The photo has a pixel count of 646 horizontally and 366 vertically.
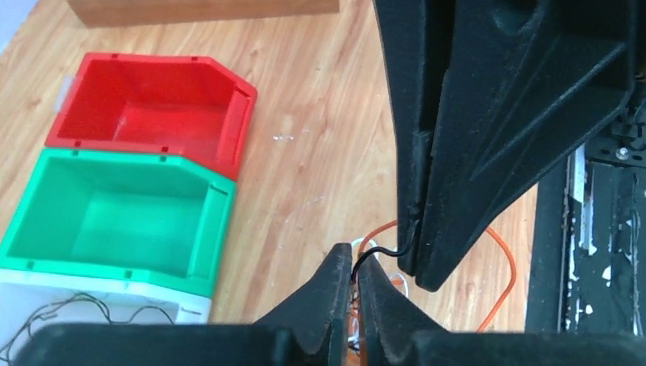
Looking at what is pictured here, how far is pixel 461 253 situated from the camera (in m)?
0.116

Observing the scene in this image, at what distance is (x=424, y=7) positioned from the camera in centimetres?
8.7

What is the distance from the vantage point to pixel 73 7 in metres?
0.588

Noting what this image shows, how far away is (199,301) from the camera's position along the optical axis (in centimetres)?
40.0

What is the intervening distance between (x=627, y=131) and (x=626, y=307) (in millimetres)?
200

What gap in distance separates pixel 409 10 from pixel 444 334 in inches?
2.94

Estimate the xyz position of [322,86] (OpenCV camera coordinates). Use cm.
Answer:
(0.1, -11.9, 54.2)

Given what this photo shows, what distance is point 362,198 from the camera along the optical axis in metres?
0.471

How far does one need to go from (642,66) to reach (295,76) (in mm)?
474

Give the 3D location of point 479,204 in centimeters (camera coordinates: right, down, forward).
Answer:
(4.1, 0.6, 11.0)

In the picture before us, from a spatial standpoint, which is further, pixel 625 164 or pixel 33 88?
pixel 33 88

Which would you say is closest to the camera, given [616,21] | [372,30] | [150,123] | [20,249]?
[616,21]

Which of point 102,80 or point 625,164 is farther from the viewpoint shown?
point 102,80

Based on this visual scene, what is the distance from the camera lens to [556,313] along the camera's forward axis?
15.79 inches

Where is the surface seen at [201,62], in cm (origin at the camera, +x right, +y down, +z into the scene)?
(-12.7, -12.7, 47.2)

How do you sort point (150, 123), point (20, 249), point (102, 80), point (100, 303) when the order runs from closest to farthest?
point (20, 249)
point (100, 303)
point (102, 80)
point (150, 123)

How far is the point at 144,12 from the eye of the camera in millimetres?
597

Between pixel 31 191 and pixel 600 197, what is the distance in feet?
1.878

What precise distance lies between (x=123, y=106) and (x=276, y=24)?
22.1 cm

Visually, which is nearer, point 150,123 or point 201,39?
point 150,123

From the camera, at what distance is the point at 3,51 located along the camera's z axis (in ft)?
2.004

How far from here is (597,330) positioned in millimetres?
394

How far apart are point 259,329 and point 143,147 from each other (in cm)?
43.0
